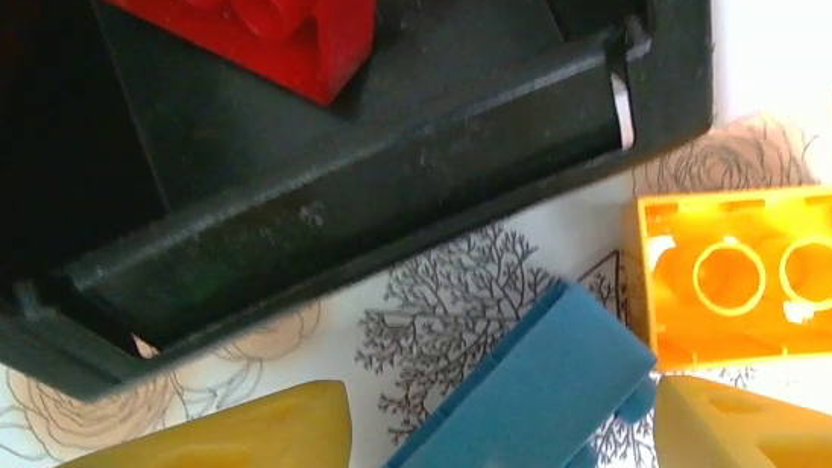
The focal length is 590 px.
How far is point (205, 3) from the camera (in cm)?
11.6
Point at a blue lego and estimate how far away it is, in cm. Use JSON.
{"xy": [510, 432], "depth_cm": 9.7}
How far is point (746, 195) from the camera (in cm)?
10.8
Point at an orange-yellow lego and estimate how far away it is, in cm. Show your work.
Pixel: (781, 272)
Edge pixels: (761, 191), (775, 357)
Size in pixels = √((775 - 761)² + (357 - 191)²) = 167 px
True size ≈ 3.0 cm
Distance = focal length · true size / size in pixels = 590 · 3.0 / 167 = 10.6 cm
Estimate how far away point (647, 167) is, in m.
0.132
